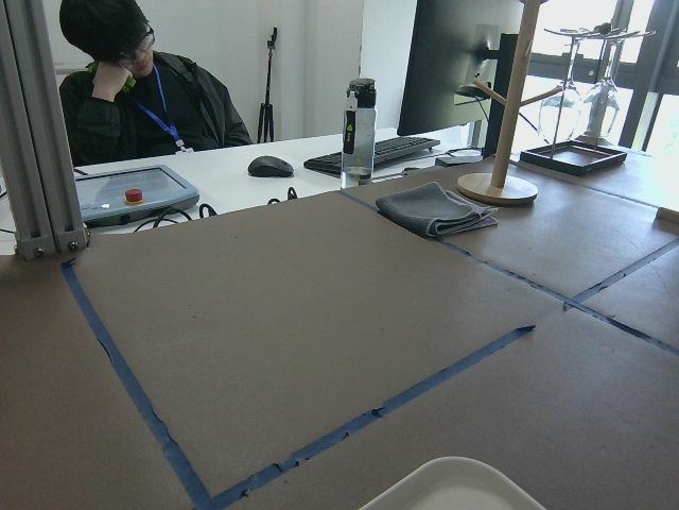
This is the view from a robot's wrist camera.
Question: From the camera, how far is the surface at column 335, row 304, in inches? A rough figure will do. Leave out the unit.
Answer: 19

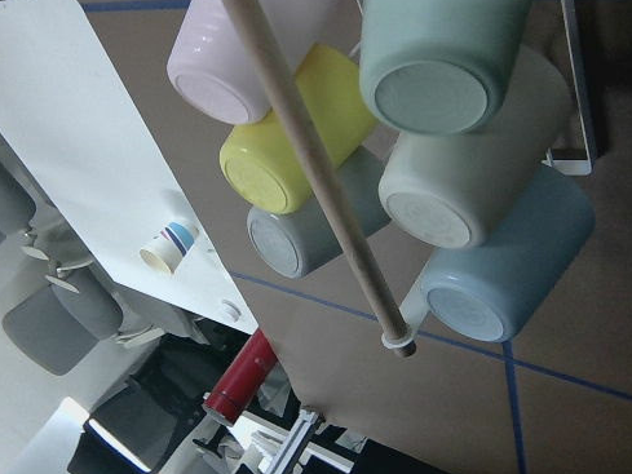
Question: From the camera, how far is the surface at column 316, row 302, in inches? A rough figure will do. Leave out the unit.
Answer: 31

